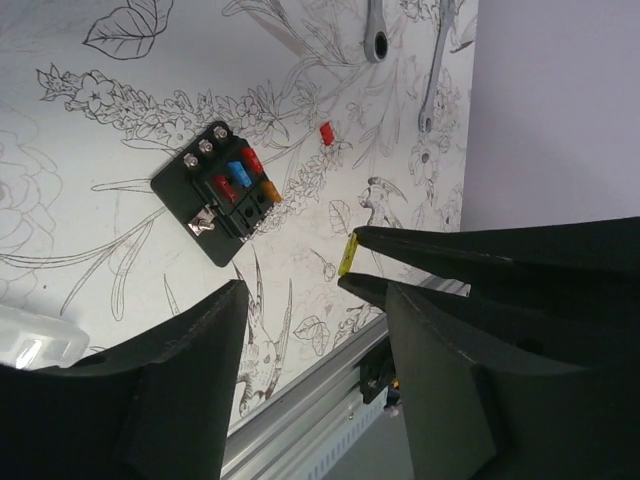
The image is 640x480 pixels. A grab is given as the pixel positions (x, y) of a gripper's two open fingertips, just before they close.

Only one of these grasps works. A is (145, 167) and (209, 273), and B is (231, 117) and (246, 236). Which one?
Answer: B

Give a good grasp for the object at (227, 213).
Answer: [[185, 237], [262, 161]]

